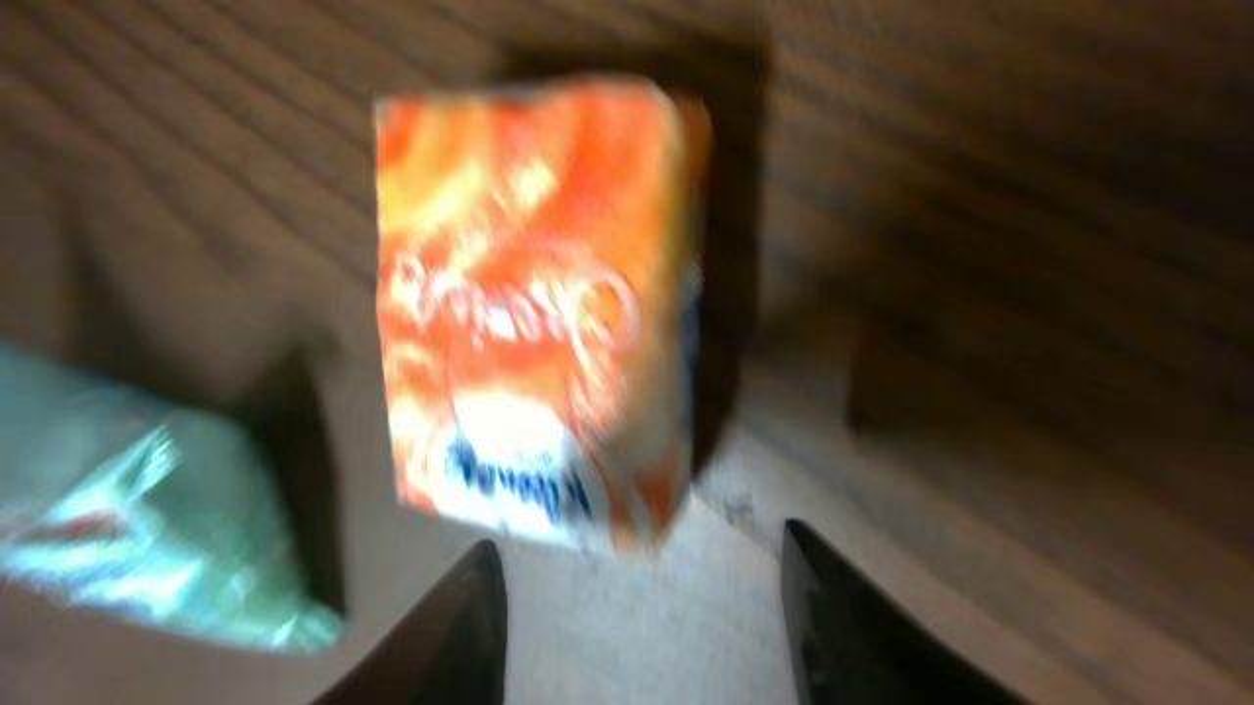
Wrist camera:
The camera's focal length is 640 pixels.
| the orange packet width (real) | 0.056 meters |
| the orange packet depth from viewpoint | 0.101 meters |
